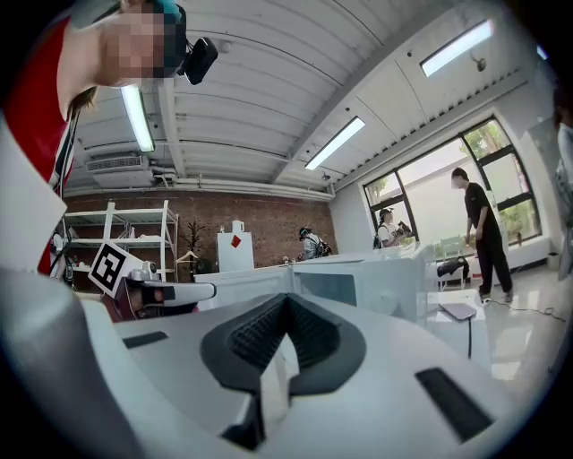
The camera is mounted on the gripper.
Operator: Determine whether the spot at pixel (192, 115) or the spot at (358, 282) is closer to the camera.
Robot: spot at (358, 282)
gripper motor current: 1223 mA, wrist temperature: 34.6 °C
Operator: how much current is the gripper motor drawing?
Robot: 1223 mA
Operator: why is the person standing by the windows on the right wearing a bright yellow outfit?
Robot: they're not, their clothes are black
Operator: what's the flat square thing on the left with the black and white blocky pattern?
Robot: it's a printed square marker, the kind cameras use for tracking.
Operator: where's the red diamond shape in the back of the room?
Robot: it's on the front of a white cabinet-like object by the brick wall.
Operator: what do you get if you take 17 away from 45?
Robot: 45 minus 17 is 28.
